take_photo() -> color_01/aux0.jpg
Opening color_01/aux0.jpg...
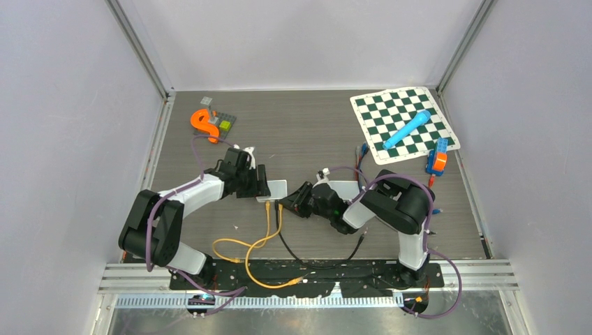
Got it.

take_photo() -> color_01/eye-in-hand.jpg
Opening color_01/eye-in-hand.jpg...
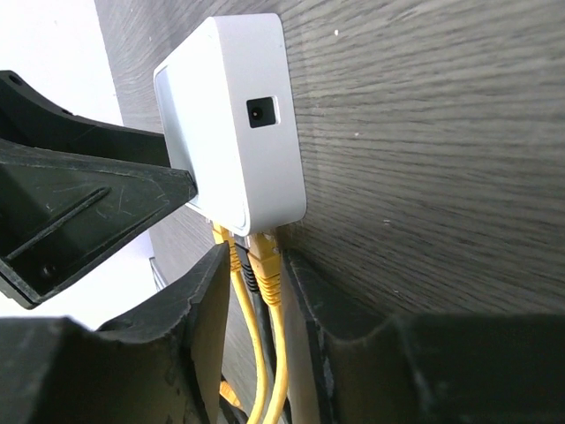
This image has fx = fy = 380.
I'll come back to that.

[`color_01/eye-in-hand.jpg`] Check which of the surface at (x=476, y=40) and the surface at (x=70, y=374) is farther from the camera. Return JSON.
{"value": "surface at (x=476, y=40)"}
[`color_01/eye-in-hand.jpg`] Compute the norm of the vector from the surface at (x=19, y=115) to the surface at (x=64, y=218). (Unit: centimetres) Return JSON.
{"value_cm": 8.9}
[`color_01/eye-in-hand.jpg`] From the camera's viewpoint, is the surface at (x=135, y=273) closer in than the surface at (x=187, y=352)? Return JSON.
{"value": false}
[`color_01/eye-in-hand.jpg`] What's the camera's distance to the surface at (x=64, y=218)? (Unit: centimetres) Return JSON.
{"value_cm": 15.3}
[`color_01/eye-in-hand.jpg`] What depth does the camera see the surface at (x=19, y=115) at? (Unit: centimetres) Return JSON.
{"value_cm": 19.8}
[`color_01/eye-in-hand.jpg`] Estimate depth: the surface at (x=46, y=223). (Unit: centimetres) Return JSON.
{"value_cm": 15.3}
